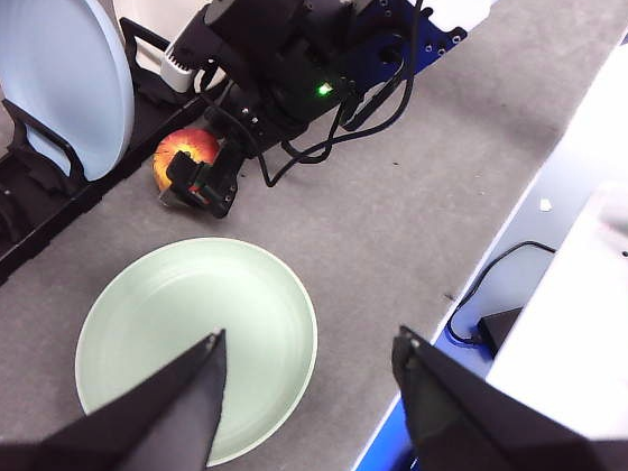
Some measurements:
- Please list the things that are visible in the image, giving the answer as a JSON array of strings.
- ["pale green plate", "pale blue plate", "black rack", "red and yellow fruit", "black robot arm with a gripper", "black cables", "grey surface", "dark gripper fingers in the foreground"]
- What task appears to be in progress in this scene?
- Robot arms appear to be handling plates and a piece of fruit beside a rack.
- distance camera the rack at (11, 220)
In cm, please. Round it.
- Looks like 49 centimetres.
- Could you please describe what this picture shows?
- The picture shows a grey work surface viewed from above, with a pale green plate lying on it, a pale blue plate standing in a black rack, and a black robot arm beside a red and yellow fruit.
